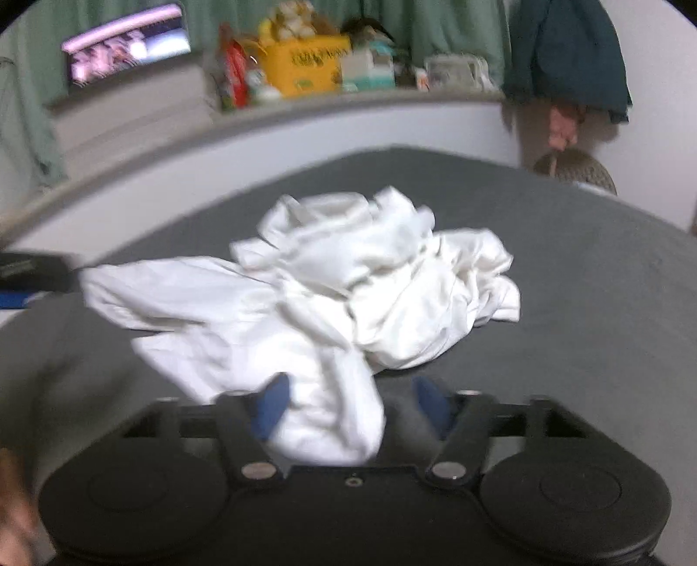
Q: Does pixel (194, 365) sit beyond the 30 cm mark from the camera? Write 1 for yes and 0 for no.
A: 0
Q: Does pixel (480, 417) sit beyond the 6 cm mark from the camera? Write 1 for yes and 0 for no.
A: 1
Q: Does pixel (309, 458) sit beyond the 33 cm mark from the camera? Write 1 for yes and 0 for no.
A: 0
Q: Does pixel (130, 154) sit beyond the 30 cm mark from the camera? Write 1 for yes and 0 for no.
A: 1
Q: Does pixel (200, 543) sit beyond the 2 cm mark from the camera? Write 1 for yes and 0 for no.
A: 1
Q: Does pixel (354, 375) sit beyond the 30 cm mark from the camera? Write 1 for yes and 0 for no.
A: 0
